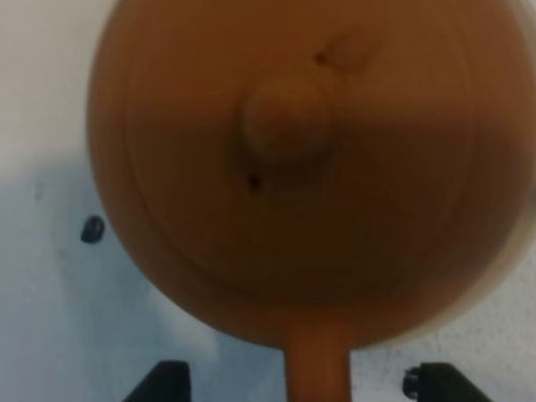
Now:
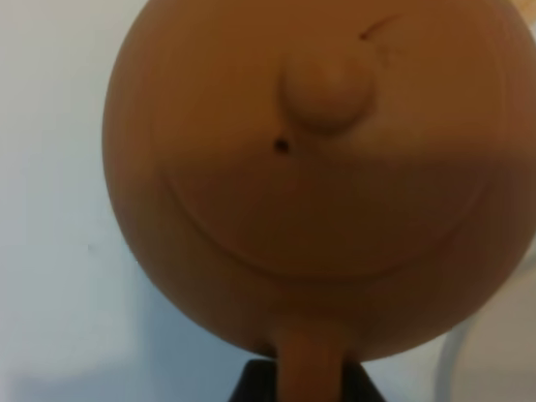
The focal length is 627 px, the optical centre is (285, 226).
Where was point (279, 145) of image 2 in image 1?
moved
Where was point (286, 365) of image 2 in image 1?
moved
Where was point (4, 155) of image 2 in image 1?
out of view
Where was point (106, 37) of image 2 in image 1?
out of view
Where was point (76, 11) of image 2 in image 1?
out of view
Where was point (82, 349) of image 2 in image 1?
out of view
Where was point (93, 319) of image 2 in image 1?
out of view
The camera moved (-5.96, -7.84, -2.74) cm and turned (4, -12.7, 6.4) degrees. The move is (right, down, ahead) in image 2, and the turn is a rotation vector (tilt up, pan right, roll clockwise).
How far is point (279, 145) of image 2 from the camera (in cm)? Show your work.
Same point in image 1: it moved, so can't triangulate
Depth ≈ 9.3 cm
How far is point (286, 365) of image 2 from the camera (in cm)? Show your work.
Same point in image 1: it moved, so can't triangulate
Depth ≈ 9.3 cm
